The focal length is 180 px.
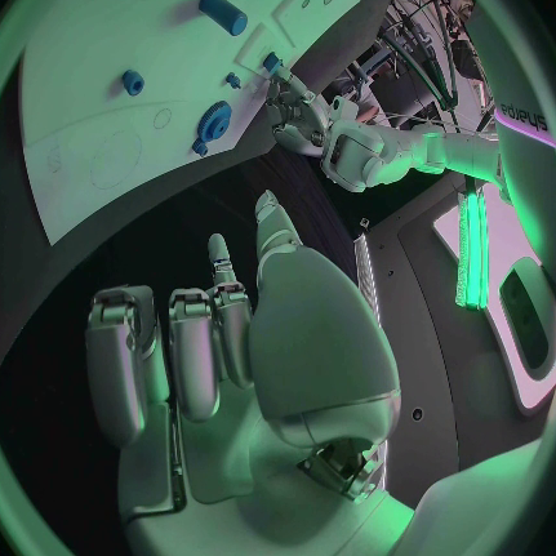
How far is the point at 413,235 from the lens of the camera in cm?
176.2

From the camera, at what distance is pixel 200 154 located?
0.23m

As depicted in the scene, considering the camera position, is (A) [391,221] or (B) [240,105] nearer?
(B) [240,105]

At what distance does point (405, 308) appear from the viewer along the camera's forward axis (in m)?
1.35

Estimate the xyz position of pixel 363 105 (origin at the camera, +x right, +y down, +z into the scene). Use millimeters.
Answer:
(795, -1232, 1166)

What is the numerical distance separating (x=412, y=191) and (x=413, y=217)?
0.49m

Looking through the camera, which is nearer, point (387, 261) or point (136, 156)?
point (136, 156)

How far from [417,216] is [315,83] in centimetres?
232.6

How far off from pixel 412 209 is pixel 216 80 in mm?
2817

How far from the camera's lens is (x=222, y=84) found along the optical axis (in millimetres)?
164

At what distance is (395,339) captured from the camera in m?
1.25

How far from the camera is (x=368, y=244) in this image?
223.3 cm

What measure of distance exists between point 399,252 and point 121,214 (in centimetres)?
231.5

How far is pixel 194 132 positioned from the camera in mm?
200

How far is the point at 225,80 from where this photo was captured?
0.531 feet

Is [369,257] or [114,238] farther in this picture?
[369,257]

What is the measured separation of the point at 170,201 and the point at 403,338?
1648 millimetres

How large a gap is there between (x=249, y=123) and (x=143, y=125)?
11.31 inches

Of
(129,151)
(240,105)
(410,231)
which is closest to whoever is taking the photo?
(129,151)

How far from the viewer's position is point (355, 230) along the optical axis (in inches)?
97.00

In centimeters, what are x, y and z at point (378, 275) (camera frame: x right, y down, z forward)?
(114.5, -1.8, 179.9)

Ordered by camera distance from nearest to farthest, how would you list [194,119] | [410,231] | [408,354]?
[194,119], [408,354], [410,231]

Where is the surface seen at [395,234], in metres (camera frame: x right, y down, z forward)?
(1.563, -0.451, 1.991)
